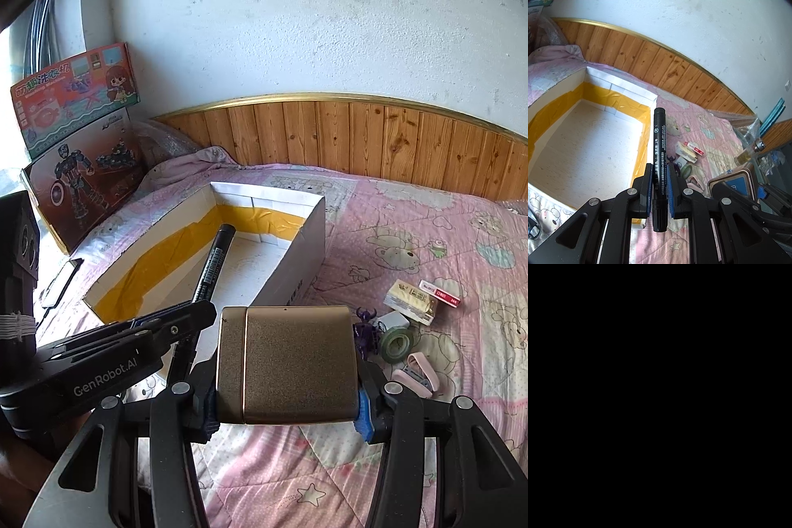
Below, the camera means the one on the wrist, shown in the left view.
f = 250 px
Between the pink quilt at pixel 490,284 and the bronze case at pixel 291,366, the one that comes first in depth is the bronze case.
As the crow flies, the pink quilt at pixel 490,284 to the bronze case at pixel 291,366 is 43.4 cm.
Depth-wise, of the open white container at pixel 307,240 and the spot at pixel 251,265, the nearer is the open white container at pixel 307,240.
